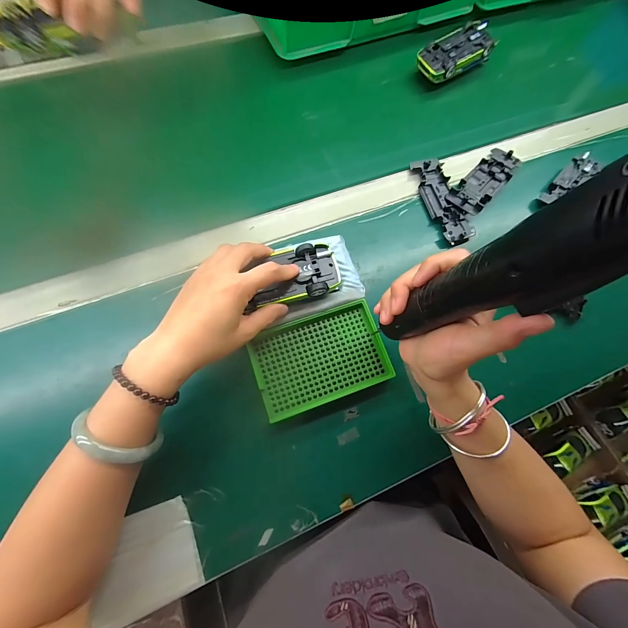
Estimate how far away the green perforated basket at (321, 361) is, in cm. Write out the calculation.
Opposite edges: (256, 384), (380, 336)
True size ≈ 14.4 cm
Size in the image = √((380 − 256)² + (384 − 336)²) = 133 px
Focal length ≈ 290 px
Depth = focal length × true size / size in the image = 290 × 14.4 / 133 = 31.4 cm
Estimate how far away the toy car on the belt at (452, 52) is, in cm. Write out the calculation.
Opposite edges: (418, 70), (490, 34)
True size ≈ 12.4 cm
Size in the image = √((490 − 418)² + (70 − 34)²) = 80 px
Depth = focal length × true size / size in the image = 290 × 12.4 / 80 = 45.0 cm
